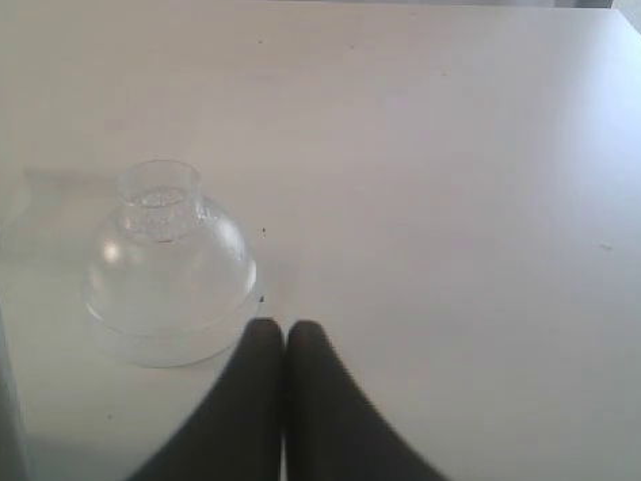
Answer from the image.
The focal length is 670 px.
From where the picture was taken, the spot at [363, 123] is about 0.517 m away.
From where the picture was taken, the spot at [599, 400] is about 0.322 m away.
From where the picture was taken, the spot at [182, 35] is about 0.643 m away.
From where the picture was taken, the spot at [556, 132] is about 0.515 m away.
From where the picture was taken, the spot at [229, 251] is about 0.340 m away.
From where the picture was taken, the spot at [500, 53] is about 0.626 m away.
